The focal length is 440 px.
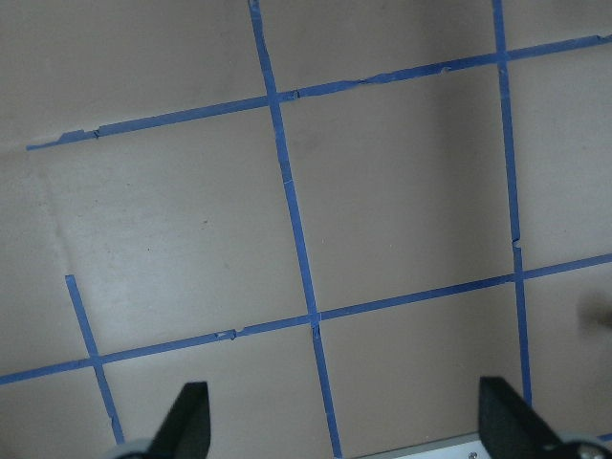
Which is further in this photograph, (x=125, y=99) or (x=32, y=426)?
(x=32, y=426)

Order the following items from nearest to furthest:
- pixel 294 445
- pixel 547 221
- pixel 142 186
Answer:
pixel 142 186 < pixel 547 221 < pixel 294 445

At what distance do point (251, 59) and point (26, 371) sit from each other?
415mm

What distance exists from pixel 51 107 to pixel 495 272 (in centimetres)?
49.9

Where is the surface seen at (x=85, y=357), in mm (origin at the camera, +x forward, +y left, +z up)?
(490, 245, -140)

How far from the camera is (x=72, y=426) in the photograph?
507 mm

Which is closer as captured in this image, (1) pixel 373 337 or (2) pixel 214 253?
(2) pixel 214 253

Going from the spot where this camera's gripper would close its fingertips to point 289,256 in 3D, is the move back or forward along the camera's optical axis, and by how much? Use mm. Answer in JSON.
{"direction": "forward", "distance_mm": 322}

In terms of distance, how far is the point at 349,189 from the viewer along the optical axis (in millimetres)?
472

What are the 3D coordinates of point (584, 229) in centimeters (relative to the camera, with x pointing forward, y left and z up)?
(50.2, -31.5, 0.1)

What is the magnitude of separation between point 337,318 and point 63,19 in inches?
16.03

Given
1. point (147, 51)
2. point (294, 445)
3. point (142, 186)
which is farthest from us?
point (294, 445)

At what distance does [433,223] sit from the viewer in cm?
48.7

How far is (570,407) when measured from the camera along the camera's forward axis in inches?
21.83

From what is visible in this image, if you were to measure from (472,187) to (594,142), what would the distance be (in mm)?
141

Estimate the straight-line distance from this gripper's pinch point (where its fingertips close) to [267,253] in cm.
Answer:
32.6

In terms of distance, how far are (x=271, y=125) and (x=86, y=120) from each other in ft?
0.595

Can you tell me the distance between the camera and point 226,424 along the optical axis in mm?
523

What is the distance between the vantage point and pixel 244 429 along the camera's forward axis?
0.526 meters

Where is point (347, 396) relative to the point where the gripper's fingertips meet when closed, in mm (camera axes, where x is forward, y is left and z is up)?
(366, -36, -138)

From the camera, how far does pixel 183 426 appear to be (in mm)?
118

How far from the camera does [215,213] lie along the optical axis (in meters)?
0.467

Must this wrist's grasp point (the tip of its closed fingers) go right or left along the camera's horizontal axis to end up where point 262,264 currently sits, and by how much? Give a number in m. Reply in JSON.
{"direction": "left", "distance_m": 0.061}

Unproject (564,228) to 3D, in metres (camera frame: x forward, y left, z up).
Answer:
(0.500, -0.290, 0.003)

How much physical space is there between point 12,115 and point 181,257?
212mm

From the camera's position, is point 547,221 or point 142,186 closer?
point 142,186

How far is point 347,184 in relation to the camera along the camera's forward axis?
18.52 inches
